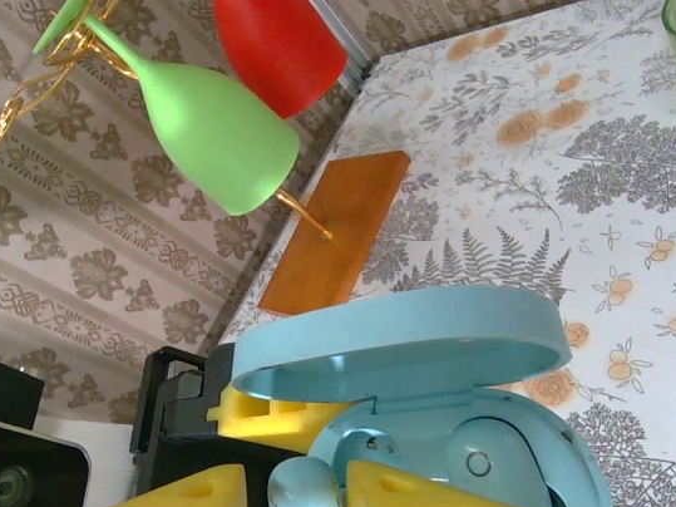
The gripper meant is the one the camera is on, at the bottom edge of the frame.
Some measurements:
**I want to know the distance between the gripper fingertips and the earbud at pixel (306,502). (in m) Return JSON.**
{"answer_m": 0.005}

